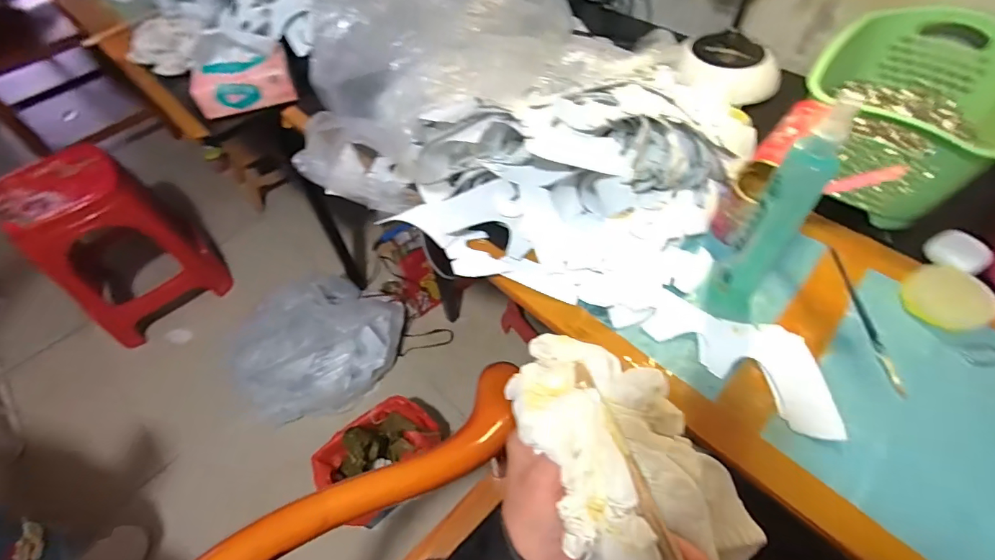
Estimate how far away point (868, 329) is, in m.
0.432
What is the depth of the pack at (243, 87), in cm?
66.1
